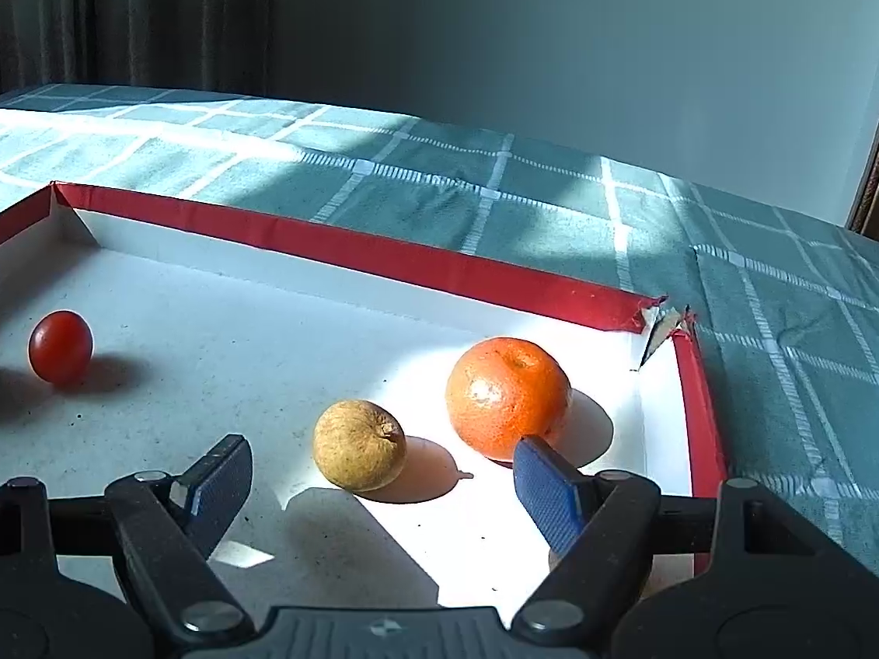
Input: Give me the depth of the brown round fruit at (357, 439). Answer in millimetres. Reply in plain English.
Output: Along the camera's viewing axis, the brown round fruit at (357, 439) is 172 mm out.
Input: Jaw opening for the brown round fruit at (357, 439)? Answer in millimetres. Reply in plain English.
Output: The physical width of the brown round fruit at (357, 439) comes out to 29 mm.
Input: Looking at this photo, what's the depth of the red tomato? Answer in millimetres. Reply in plain English.
Output: The photo places the red tomato at a depth of 192 mm.
